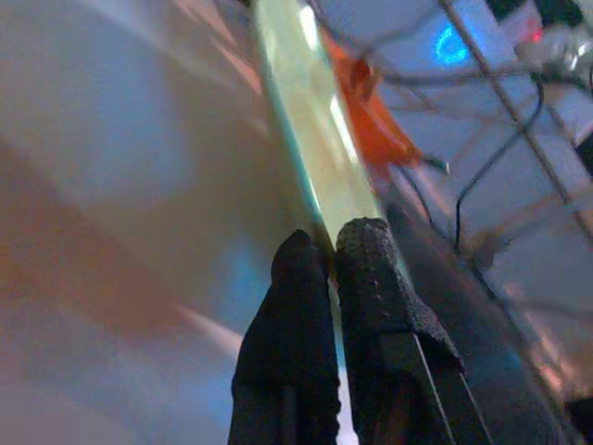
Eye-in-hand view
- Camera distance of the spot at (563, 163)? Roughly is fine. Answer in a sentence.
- The spot at (563, 163) has a depth from the camera of 57 cm.
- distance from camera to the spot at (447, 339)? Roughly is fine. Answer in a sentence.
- Judging by eye, the spot at (447, 339) is 7 cm from the camera.
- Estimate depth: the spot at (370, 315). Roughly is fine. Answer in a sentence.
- The z-distance from the camera to the spot at (370, 315) is 7 cm.
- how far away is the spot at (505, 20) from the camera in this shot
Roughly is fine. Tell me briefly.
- The spot at (505, 20) sits 53 cm from the camera.
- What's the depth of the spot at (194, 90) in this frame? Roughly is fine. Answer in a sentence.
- The z-distance from the camera to the spot at (194, 90) is 21 cm.
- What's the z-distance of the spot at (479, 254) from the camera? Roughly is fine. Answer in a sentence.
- From where the picture was taken, the spot at (479, 254) is about 61 cm away.
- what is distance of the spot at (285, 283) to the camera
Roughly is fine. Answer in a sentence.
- The photo places the spot at (285, 283) at a depth of 7 cm.
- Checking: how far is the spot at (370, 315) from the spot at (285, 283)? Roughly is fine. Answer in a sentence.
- A string stretched from the spot at (370, 315) to the spot at (285, 283) would measure 2 cm.
